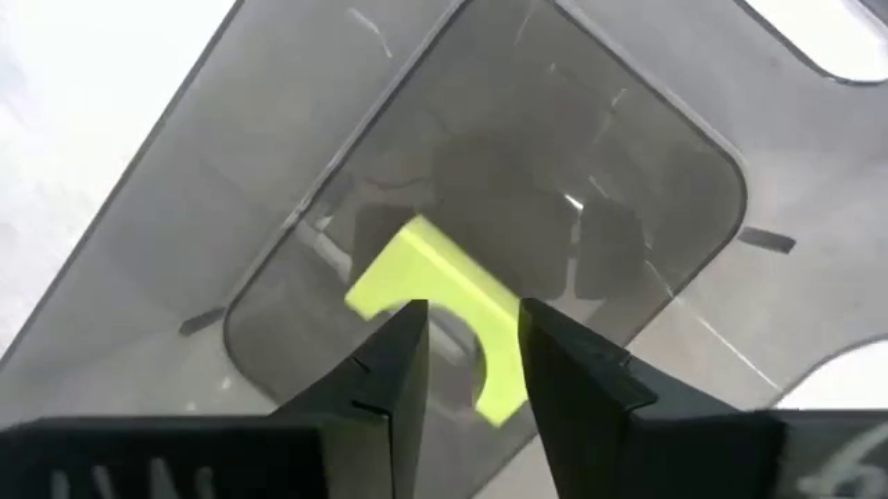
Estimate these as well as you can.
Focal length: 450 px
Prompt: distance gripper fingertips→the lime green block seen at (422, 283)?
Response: Around 2.8 cm

